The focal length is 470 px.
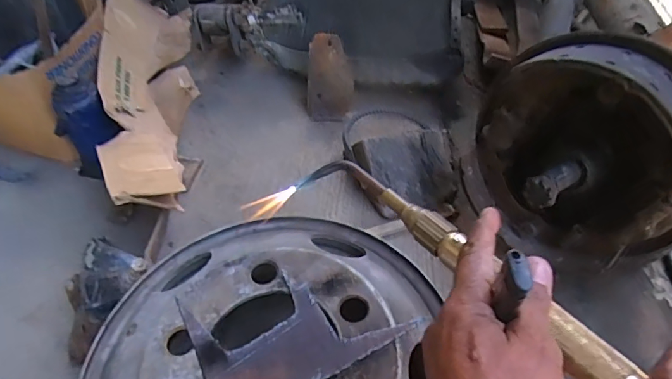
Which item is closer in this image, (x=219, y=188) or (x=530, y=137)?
(x=530, y=137)

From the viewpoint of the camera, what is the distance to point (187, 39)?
1189 mm

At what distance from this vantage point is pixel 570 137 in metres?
0.68

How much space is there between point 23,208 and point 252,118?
52.3 cm

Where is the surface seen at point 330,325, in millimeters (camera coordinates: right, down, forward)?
(-6, 153, 523)

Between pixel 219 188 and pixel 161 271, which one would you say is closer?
pixel 161 271

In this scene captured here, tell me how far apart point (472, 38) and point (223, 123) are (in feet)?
2.46

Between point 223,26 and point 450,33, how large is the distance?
55.5 cm

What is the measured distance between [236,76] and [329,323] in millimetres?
896

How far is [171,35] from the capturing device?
3.939 ft

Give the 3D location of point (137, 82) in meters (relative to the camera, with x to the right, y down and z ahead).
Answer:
(-0.440, -0.237, 1.034)

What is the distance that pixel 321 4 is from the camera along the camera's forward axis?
115.4cm

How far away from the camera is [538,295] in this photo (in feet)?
0.89

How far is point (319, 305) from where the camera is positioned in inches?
21.42

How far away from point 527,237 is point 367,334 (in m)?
0.39

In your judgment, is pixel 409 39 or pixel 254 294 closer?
pixel 254 294

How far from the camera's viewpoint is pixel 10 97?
0.95 meters

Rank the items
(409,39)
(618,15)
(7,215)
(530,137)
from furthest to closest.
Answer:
1. (409,39)
2. (7,215)
3. (618,15)
4. (530,137)

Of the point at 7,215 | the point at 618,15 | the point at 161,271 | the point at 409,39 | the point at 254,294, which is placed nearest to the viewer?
the point at 254,294

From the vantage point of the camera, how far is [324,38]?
1.07 metres

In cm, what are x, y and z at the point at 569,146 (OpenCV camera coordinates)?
(34.4, -6.3, 68.7)

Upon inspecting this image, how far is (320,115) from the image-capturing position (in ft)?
3.75

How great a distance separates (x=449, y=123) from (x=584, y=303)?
505 mm
